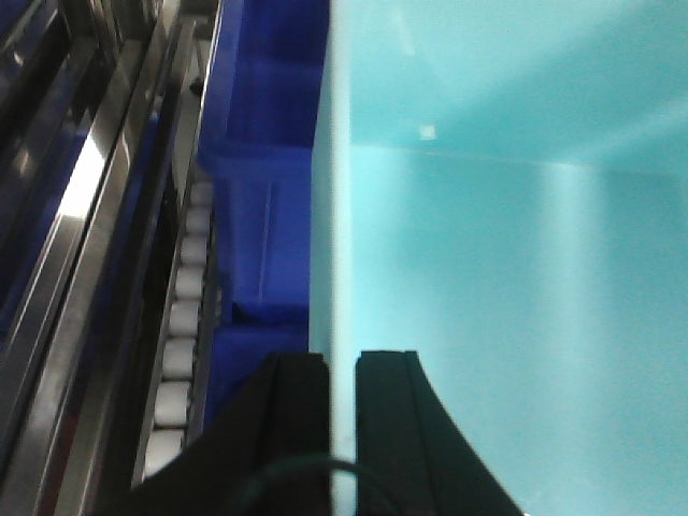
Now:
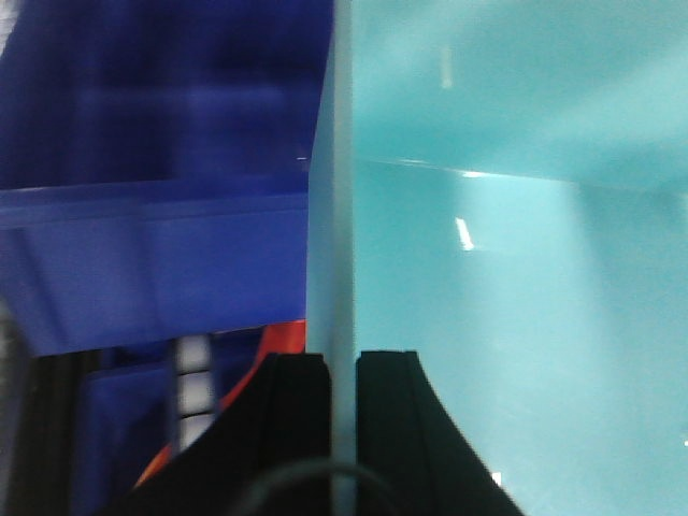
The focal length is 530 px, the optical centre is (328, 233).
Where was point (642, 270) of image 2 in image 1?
out of view
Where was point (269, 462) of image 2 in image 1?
on the gripper
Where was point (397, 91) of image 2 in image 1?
[632, 94]
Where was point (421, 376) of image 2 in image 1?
on the gripper
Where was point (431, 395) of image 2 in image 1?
on the gripper
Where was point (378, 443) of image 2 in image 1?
on the gripper
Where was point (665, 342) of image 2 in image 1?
out of view
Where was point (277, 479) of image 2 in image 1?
on the gripper
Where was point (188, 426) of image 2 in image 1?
hidden
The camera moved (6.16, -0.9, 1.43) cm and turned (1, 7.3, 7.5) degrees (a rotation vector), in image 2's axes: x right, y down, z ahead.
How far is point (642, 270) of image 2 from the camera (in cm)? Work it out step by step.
Match in image 1: out of view, so can't triangulate
Estimated depth ~ 24.7 cm
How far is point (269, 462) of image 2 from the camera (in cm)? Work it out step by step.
Match in image 1: it moves with the camera, so can't triangulate
Estimated depth ~ 7.5 cm
